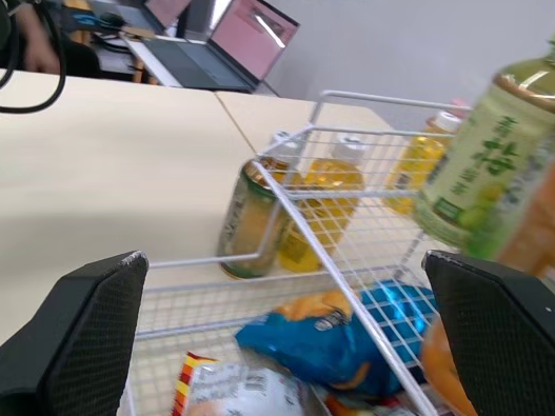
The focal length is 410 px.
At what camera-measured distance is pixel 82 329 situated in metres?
0.063

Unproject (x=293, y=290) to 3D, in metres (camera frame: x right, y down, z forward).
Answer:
(0.015, 0.082, 0.407)

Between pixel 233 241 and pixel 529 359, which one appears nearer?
pixel 529 359

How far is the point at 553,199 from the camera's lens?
0.155 m

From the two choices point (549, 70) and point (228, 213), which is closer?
point (549, 70)

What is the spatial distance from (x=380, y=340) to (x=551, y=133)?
15.0 cm

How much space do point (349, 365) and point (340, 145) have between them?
0.643ft

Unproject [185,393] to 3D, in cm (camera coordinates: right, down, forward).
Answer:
(-6.4, 12.9, 27.6)

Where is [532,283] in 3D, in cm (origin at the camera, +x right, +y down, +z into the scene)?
(4.6, 1.4, 7.5)

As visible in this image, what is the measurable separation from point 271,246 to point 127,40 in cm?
105.1

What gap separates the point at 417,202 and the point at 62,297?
0.900 feet

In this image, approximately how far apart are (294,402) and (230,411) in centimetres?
4.5

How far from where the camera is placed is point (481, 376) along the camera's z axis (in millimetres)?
78

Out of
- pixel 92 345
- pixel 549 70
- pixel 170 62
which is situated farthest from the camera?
pixel 170 62

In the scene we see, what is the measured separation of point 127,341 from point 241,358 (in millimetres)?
261

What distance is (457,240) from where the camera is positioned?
0.284m

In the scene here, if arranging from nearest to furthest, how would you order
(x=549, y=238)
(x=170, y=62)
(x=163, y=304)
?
(x=549, y=238)
(x=163, y=304)
(x=170, y=62)

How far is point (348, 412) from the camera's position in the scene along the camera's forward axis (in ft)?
0.901

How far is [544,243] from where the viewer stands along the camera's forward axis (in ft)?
0.508

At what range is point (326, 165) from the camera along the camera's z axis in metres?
0.383

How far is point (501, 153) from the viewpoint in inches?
9.96

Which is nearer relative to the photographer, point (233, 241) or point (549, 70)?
point (549, 70)

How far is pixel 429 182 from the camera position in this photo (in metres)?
0.296
